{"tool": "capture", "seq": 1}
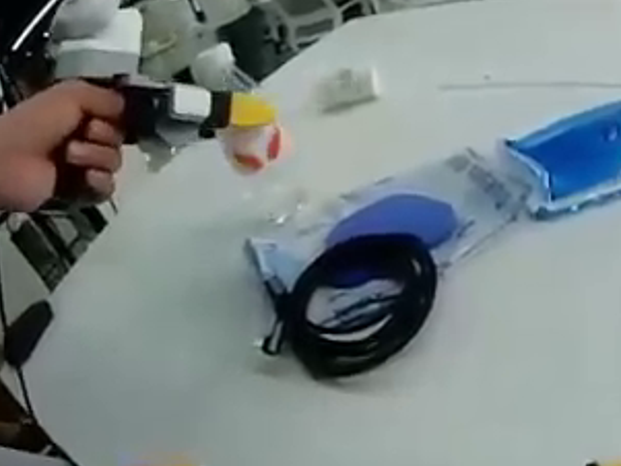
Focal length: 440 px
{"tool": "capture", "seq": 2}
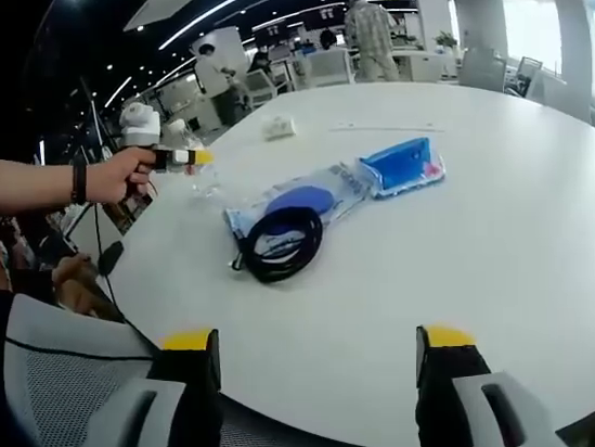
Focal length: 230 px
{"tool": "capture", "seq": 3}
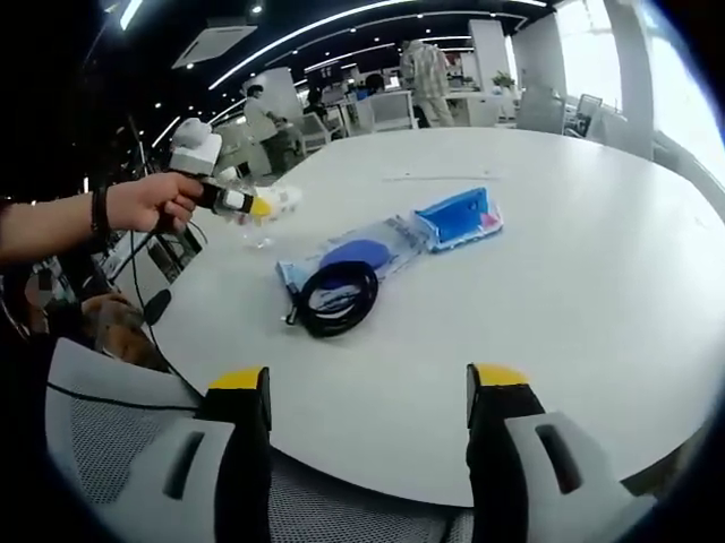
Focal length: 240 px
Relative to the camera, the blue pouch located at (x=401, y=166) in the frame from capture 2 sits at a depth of 32.2 cm.
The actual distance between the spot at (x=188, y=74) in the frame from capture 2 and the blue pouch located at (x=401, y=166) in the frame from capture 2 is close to 578.6 cm.
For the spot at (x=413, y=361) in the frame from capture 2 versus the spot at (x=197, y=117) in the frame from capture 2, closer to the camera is the spot at (x=413, y=361) in the frame from capture 2.
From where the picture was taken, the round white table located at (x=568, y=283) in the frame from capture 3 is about 22.5 cm away.
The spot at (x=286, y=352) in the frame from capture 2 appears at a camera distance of 19.8 cm.
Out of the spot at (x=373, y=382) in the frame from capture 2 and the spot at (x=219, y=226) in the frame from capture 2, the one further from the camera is the spot at (x=219, y=226) in the frame from capture 2.
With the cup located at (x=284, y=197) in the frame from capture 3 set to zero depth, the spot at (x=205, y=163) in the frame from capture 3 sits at -12.9 cm.
